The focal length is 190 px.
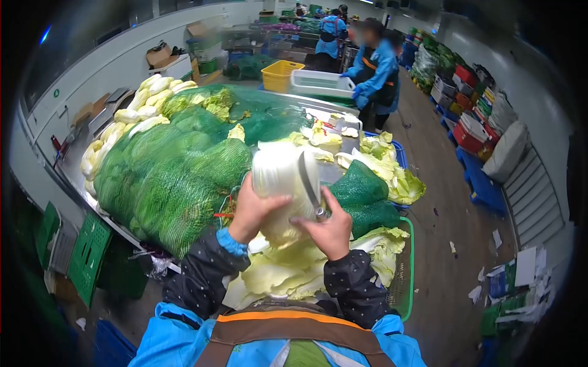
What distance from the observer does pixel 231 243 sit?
11.09 inches

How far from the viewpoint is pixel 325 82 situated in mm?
1677

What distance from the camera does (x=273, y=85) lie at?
2642mm

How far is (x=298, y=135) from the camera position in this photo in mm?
887

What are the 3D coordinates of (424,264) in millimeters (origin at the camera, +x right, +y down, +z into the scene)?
(1205, 792, 1323)

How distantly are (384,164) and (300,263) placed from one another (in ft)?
2.095

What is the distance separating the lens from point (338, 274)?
0.943ft

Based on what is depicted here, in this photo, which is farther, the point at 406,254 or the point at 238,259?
the point at 406,254

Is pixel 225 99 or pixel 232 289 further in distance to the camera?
pixel 225 99

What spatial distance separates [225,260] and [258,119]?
2.599ft

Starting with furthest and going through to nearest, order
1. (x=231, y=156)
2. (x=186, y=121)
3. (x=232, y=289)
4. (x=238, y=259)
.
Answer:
1. (x=186, y=121)
2. (x=231, y=156)
3. (x=232, y=289)
4. (x=238, y=259)

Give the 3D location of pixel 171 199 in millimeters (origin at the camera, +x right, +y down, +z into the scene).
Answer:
(-315, 51, 402)

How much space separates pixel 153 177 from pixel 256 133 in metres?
0.558

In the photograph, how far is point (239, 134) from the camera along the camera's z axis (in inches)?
33.29

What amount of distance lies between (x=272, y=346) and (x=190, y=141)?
0.598m

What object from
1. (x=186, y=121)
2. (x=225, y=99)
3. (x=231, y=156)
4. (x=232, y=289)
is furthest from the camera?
(x=225, y=99)

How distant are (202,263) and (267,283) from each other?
221mm

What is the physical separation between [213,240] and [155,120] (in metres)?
0.647

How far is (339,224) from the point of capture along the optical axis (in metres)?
0.304

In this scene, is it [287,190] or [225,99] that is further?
[225,99]

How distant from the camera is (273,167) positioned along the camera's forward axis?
29.1cm

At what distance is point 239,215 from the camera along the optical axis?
30.2cm

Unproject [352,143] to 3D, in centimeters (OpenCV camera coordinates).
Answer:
(29.8, -18.8, 94.2)
